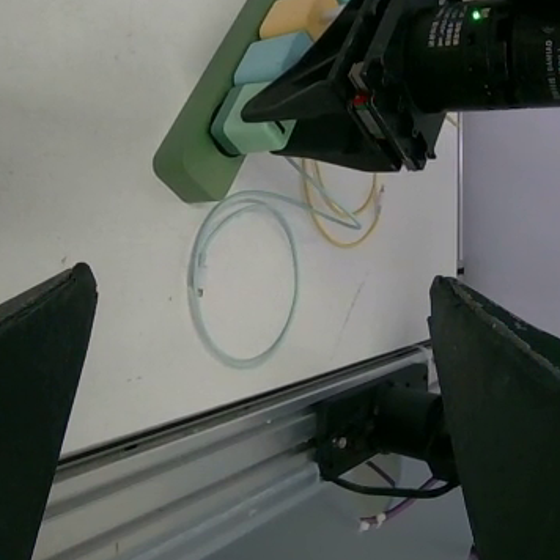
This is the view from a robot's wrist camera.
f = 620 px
<question>Advance the TCP 30cm along its approach direction: would it remain short of the green power strip @ (187, 162)? Return a boolean.</question>
<answer>false</answer>
<question>Which way to the green power strip @ (187, 162) from the tool tip, left or right?</question>
<answer>I'm going with left.</answer>
<question>Robot, how far forward along the approach axis is the teal plug @ (236, 137) from your fingertips?</question>
<answer>About 20.0cm, forward only.</answer>
